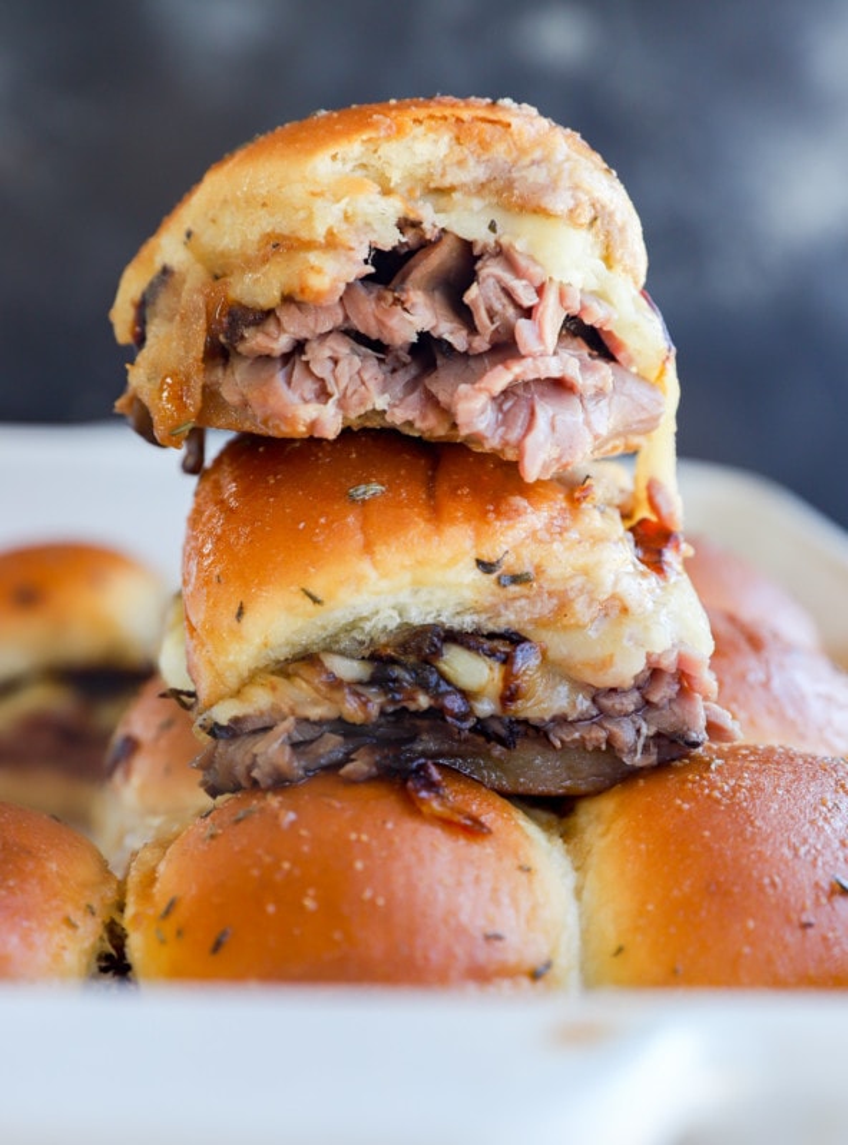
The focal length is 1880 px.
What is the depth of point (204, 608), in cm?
23.3
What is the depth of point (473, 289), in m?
0.230
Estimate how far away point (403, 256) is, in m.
0.237
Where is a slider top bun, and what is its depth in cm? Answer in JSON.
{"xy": [353, 218], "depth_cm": 23.0}
